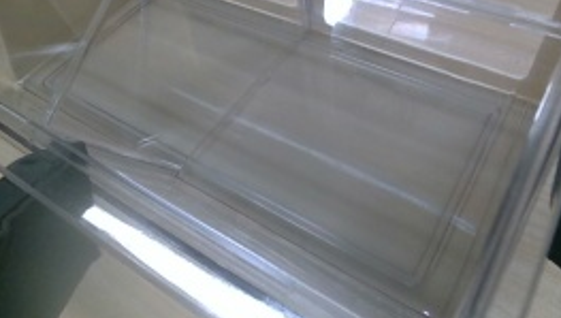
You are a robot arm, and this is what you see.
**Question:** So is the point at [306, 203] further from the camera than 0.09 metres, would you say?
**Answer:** Yes

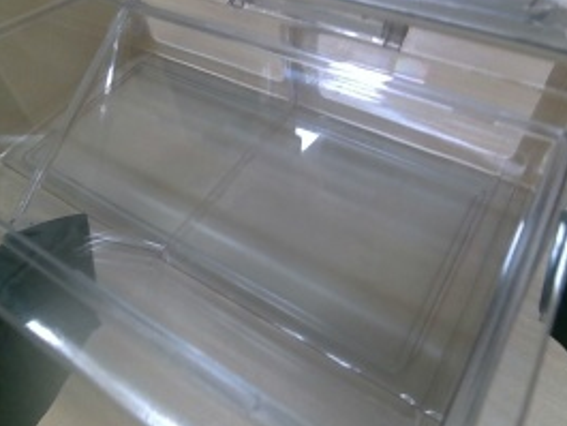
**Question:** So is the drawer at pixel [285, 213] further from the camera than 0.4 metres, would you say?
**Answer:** No

